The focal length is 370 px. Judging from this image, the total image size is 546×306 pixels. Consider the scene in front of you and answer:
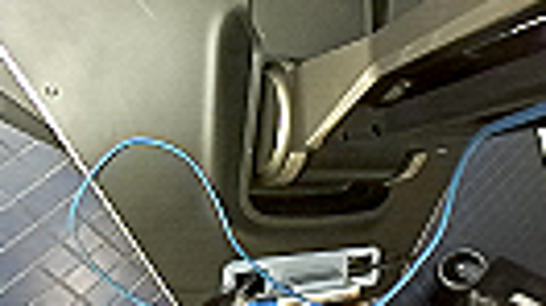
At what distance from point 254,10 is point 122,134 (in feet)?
0.679

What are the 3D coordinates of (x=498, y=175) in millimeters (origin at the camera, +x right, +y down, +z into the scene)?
(665, 67, 1075)

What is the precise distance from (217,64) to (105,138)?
5.05 inches

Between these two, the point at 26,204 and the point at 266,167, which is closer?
the point at 266,167

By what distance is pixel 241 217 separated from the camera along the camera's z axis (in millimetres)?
404

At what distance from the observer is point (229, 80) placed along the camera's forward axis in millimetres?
372

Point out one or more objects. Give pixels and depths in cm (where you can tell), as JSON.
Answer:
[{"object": "floor", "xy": [2, 225], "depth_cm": 59.5}, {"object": "blue cable", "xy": [142, 142]}]

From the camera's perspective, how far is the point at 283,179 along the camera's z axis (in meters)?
0.353

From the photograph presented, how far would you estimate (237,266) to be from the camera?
1.345 feet

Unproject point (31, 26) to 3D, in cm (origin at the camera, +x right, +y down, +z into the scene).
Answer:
(-20.4, -10.6, 31.8)

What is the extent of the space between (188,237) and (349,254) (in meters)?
0.211

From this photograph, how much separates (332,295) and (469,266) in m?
0.765

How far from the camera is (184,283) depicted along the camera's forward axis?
0.392 meters

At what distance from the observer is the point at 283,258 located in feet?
1.420

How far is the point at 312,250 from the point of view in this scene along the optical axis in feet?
1.484

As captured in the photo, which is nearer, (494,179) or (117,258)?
(117,258)

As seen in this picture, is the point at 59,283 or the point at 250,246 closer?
the point at 250,246

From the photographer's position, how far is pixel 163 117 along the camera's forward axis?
0.364 m
